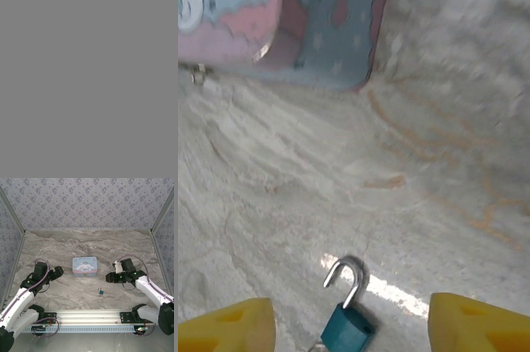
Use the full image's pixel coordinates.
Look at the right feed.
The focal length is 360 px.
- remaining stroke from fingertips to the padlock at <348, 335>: 2.6 inches
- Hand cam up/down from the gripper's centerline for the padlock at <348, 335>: Down
